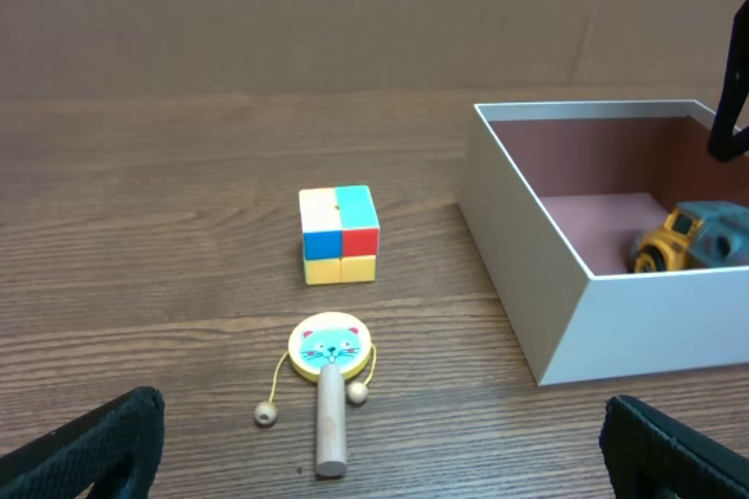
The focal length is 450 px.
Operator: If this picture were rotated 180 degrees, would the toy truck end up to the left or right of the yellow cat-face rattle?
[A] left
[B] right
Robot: A
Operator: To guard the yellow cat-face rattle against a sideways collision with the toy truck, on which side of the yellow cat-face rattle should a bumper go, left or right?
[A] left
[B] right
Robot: B
